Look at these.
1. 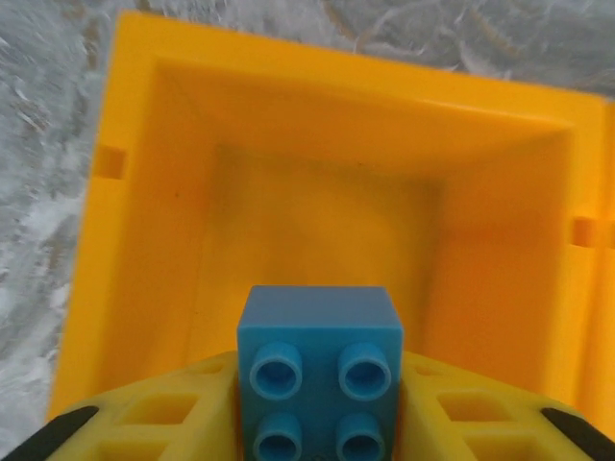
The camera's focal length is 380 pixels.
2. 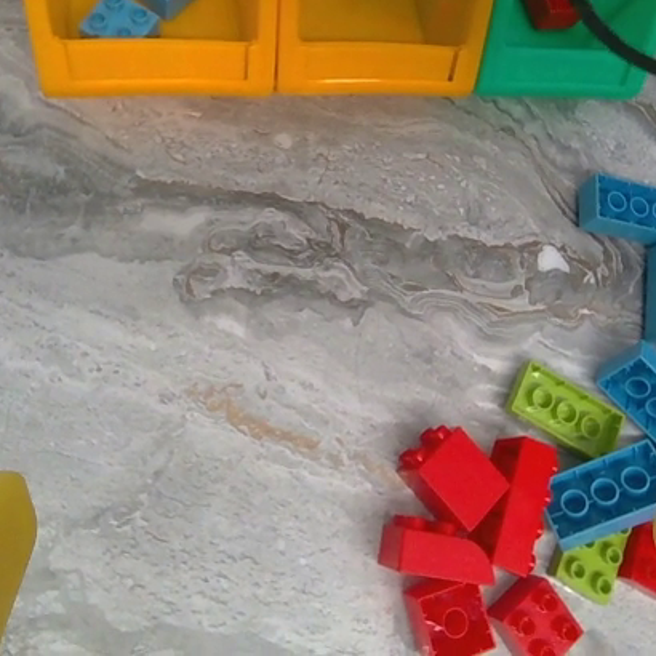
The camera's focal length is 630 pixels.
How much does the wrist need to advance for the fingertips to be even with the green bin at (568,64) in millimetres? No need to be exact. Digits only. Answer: 333
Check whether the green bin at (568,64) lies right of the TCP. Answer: Yes
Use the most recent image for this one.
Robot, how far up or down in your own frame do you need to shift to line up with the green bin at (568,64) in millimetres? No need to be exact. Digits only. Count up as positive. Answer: +22
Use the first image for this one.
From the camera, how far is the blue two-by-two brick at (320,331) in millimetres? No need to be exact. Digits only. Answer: 70
